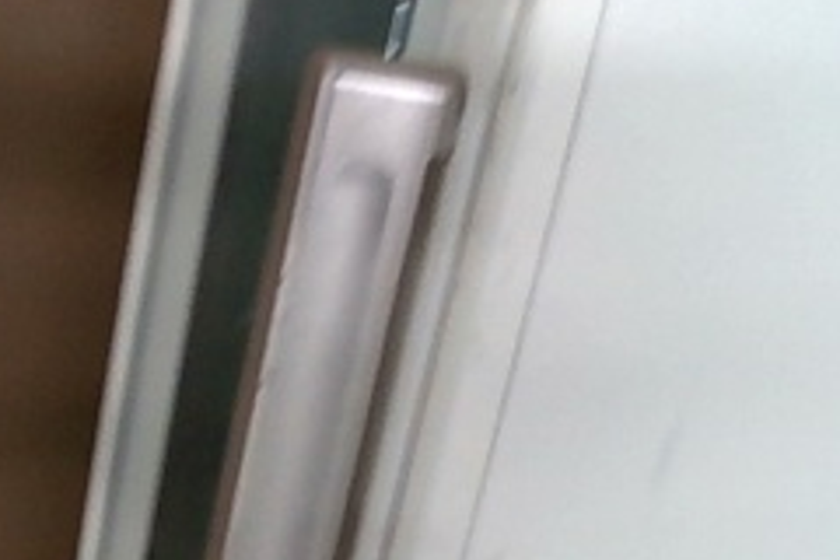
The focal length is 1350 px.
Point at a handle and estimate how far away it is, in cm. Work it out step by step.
Pixel: (309, 379)
Edges: (244, 377), (374, 405)
Span in pixels = sqrt((374 - 244)^2 + (405 - 377)^2) = 133 px
Real span ≈ 2.6 cm
Depth = focal length * real span / span in pixels = 1350 * 2.6 / 133 = 26.4 cm
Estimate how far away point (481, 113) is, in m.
0.238
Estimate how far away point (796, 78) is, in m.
0.250
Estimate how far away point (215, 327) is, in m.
0.351
